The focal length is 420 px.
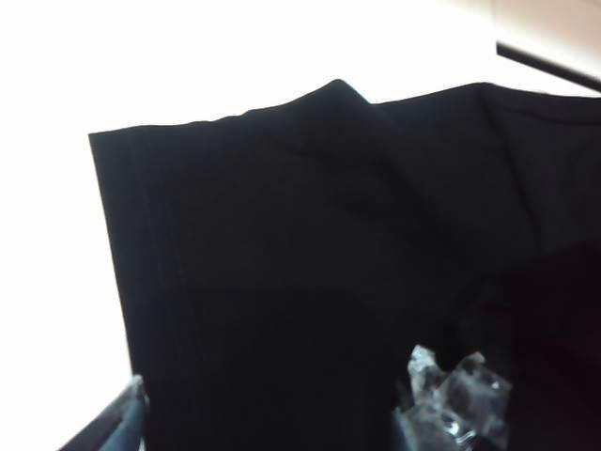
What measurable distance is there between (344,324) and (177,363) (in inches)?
2.41

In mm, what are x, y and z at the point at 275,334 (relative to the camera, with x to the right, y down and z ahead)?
(-12, 40, 156)

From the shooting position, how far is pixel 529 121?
23.3 cm

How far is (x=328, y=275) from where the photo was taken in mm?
170

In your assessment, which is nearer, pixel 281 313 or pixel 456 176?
pixel 281 313

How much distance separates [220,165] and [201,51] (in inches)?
2.38

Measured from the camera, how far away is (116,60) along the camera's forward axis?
7.24 inches

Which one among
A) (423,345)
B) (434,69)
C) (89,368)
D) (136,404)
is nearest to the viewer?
(136,404)

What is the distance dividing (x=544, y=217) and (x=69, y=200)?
0.20 m

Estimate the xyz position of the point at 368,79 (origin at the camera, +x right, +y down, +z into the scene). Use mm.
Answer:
(31, -75, 219)

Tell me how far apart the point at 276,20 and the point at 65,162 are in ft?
0.42

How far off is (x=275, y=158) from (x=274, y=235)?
0.119ft

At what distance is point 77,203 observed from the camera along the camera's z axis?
0.15 metres

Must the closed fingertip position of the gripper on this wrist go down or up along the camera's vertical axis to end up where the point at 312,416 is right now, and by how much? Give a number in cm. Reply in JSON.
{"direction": "down", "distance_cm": 2.8}

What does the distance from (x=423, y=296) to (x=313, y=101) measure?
0.332 feet

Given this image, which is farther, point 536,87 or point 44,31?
point 536,87

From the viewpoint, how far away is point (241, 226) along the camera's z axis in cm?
17.1

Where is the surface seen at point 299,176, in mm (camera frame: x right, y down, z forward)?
(-4, -22, 188)

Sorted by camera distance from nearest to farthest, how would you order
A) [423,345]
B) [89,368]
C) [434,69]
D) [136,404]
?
[136,404] → [89,368] → [423,345] → [434,69]

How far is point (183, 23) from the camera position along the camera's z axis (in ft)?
0.67

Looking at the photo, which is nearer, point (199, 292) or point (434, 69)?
point (199, 292)

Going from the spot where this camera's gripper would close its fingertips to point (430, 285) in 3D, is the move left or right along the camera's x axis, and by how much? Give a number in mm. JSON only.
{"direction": "right", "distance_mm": 61}

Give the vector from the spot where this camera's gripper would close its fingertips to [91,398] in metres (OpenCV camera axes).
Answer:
(-0.054, 0.013, 0.031)

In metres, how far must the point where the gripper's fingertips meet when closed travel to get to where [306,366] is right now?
0.06

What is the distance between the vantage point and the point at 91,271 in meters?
0.14

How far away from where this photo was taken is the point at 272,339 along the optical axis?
0.508 feet

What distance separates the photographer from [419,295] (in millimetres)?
178
